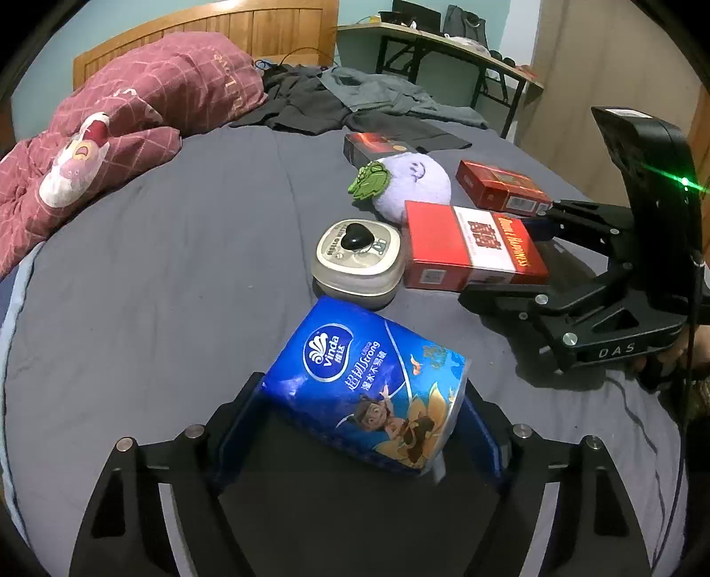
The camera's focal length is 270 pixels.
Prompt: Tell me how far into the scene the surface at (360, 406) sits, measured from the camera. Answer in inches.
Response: Around 3.5 inches

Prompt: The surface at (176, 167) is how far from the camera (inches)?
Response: Around 9.0 inches

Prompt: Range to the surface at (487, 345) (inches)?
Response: Around 5.5 inches

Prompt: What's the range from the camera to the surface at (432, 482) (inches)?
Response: Around 3.9 inches

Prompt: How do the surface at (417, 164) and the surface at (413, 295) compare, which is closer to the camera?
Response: The surface at (413, 295)

